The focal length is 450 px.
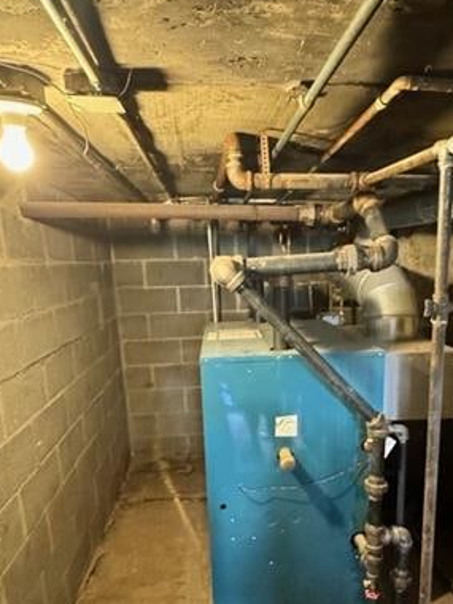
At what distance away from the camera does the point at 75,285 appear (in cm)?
292

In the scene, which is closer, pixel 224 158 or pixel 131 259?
pixel 224 158

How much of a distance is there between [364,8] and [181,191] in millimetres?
2384

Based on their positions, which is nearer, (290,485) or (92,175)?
(290,485)

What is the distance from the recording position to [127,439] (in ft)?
12.9

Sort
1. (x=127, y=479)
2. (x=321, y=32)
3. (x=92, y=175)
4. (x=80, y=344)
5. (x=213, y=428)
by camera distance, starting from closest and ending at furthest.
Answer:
1. (x=321, y=32)
2. (x=213, y=428)
3. (x=92, y=175)
4. (x=80, y=344)
5. (x=127, y=479)

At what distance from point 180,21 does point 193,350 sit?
317 cm

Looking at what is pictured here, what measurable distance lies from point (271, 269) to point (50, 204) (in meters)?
1.17

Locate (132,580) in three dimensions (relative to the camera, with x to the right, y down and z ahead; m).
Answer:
(-0.54, 1.64, 2.40)

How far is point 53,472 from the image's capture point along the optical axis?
2.16m

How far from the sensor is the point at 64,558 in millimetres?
2147

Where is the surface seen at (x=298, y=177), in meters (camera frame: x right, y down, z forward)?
(0.29, -0.44, 1.80)

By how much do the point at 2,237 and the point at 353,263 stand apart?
1.42 m

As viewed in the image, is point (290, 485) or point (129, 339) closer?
point (290, 485)

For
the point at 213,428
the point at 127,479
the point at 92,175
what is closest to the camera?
the point at 213,428

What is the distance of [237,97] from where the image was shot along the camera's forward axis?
4.68 ft

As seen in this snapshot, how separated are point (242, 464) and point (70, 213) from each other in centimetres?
139

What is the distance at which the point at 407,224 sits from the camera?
2.36 meters

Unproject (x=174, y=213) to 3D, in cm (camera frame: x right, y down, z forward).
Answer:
(-23, -37, 227)

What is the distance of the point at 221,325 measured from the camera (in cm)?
268

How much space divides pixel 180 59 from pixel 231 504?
1443mm

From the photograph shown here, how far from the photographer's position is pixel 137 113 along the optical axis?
1.57 m

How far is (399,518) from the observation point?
1569 millimetres
